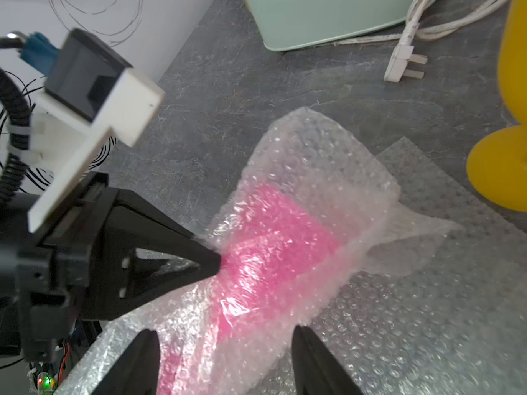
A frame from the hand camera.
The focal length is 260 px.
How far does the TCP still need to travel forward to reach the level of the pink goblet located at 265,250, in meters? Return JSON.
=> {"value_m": 0.077}
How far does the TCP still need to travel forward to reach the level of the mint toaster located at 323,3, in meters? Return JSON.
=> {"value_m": 0.314}
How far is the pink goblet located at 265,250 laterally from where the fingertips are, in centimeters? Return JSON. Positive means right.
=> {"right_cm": 2.6}
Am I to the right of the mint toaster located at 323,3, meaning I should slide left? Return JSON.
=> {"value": false}
